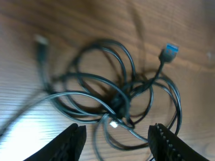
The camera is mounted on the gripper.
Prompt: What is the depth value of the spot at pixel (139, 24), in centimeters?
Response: 22.8 centimeters

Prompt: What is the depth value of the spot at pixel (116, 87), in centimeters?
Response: 20.7 centimeters

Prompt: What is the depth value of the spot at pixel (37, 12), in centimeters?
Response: 16.9 centimeters

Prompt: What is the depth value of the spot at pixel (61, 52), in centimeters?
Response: 18.6 centimeters

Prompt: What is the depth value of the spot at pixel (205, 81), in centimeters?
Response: 32.9 centimeters

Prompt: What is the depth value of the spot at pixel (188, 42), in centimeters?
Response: 28.4 centimeters

